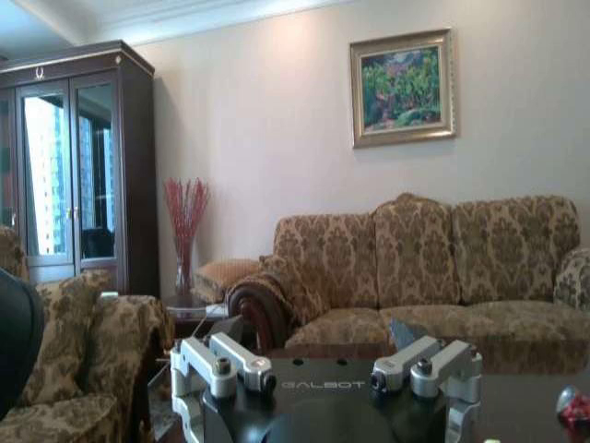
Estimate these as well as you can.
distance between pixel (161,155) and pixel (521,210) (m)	2.85
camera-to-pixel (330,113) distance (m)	2.48
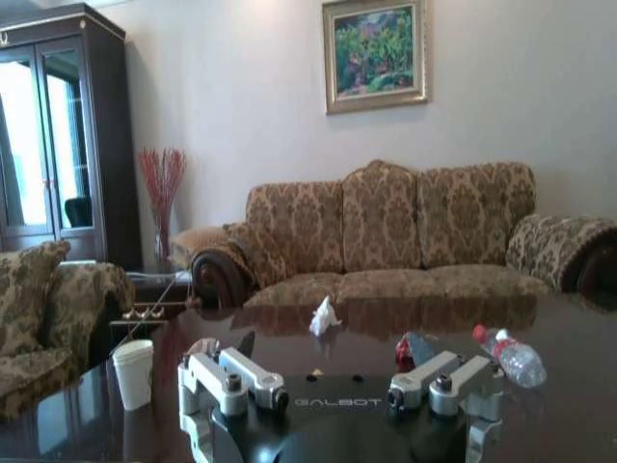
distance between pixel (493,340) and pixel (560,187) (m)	2.10
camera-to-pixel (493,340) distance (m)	0.73
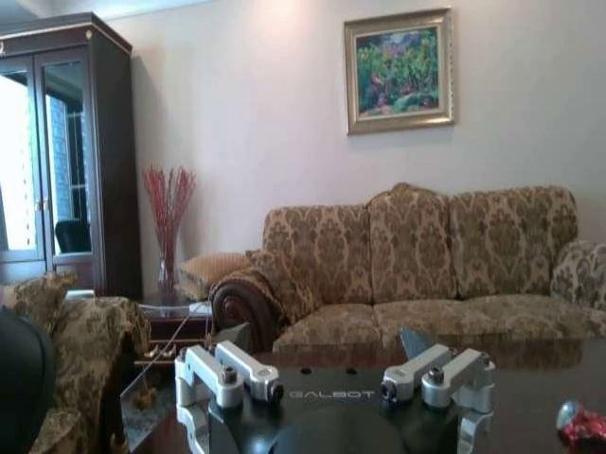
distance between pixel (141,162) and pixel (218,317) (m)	1.59
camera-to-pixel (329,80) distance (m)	2.38
